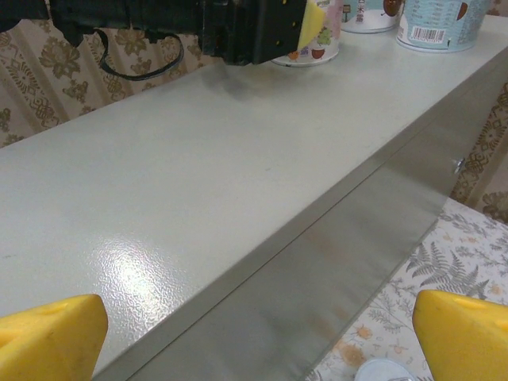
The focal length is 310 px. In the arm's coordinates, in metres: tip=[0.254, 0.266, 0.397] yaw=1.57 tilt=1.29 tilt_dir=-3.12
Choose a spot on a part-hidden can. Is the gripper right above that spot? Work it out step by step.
Part-hidden can: at (434, 25)
Spot straight below the gripper: (266, 351)
Error right in the image ≈ 0.169 m
Error up in the image ≈ 0.267 m
Image right, in the arm's axes = (cos(yaw), sin(yaw)) = (cos(1.57), sin(1.57)) = (0.001, 1.000)
Image up, in the arm's axes = (-sin(yaw), cos(yaw)) = (-1.000, 0.001)
Move = error right × image right + error up × image up = 0.169 × (0.001, 1.000) + 0.267 × (-1.000, 0.001) = (-0.267, 0.169) m
Goal = tip + move = (0.254, 0.266) + (-0.267, 0.169) = (-0.013, 0.435) m
Length of the move = √((-0.267)² + 0.169²) = 0.316 m
Lined up (within 0.02 m)? 0.316 ≥ 0.02, so no
